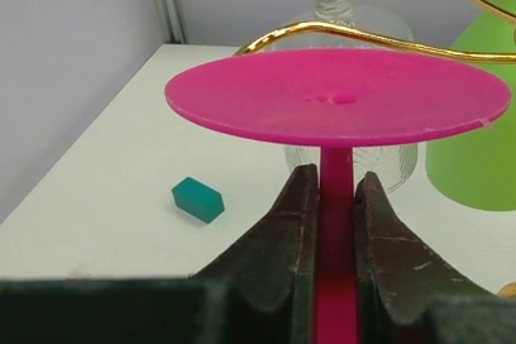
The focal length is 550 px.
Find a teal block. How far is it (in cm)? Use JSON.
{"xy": [197, 199], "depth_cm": 56.9}
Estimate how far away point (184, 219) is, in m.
0.57
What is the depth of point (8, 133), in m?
0.61
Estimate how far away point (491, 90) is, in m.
0.12
